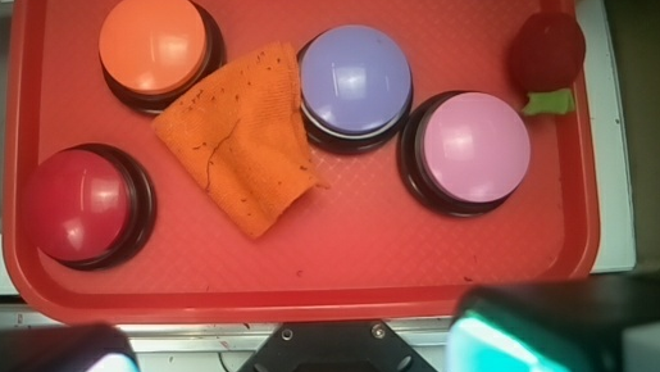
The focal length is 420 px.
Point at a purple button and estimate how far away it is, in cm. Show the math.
Position in the image: (354, 81)
Edge pixels: (356, 25), (356, 143)
Size in pixels = 143 - 25 = 118 px
True size ≈ 7.3 cm
Distance = focal length · true size / size in pixels = 420 · 7.3 / 118 = 26.0 cm
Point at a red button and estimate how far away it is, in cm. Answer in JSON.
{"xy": [82, 205], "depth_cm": 23.9}
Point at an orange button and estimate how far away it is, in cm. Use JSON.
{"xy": [155, 42], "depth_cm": 25.0}
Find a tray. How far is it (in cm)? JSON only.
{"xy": [295, 272], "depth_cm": 27.9}
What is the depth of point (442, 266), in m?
0.282
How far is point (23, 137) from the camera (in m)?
0.269
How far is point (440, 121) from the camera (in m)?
0.257
